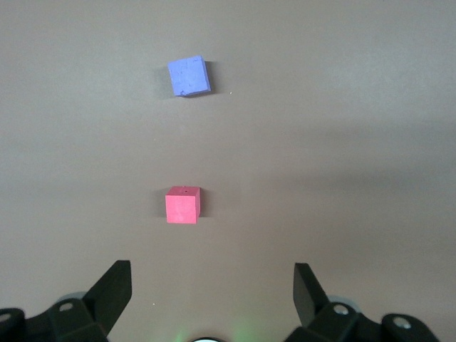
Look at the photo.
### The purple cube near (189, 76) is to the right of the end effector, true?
no

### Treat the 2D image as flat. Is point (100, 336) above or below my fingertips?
below

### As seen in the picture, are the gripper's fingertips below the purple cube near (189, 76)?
yes

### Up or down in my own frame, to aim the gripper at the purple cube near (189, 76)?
up

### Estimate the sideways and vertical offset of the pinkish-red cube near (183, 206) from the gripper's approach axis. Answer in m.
0.083 left and 0.035 down

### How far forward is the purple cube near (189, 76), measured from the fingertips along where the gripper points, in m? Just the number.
0.344

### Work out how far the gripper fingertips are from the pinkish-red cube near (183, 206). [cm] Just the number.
39.3

